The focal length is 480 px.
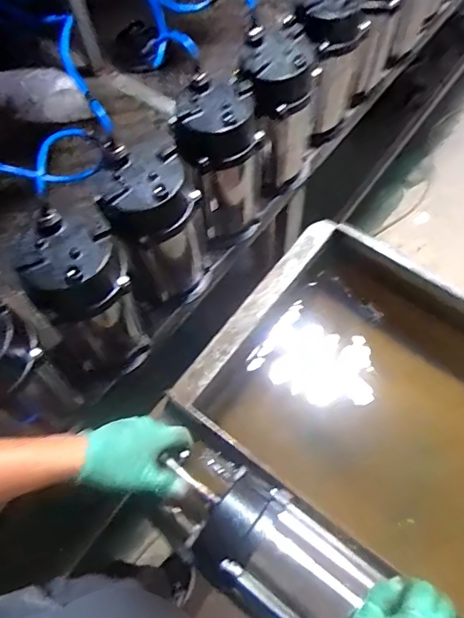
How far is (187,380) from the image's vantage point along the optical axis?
734 millimetres

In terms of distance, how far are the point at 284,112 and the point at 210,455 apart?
20.71 inches

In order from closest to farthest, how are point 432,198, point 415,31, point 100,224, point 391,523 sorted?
point 100,224, point 391,523, point 415,31, point 432,198

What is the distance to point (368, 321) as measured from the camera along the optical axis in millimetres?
1118

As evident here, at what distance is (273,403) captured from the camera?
89.7cm

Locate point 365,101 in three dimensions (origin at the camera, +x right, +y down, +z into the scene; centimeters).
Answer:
(27.9, -43.2, 99.8)

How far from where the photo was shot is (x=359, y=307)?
1.100 meters

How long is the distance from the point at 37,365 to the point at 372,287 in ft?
2.441

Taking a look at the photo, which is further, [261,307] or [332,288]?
[332,288]

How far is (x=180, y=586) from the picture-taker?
1222mm

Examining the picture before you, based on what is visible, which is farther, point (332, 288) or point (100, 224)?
point (332, 288)

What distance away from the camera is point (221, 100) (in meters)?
0.654

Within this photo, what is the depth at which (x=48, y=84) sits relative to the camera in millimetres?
932

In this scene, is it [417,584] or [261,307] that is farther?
[261,307]

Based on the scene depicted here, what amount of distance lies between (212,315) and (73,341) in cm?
44.3

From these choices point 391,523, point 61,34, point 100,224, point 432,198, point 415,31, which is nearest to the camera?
point 100,224

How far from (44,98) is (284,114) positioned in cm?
54.5

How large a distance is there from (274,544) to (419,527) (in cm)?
42.7

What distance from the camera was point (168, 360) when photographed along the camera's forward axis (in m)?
1.192

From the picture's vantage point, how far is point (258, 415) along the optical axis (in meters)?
0.891

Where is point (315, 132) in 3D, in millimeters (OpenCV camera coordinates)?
(158, -333, 903)

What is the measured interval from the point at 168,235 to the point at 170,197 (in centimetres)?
5.4

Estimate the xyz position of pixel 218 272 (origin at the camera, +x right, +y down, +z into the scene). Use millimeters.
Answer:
(-24, -66, 860)
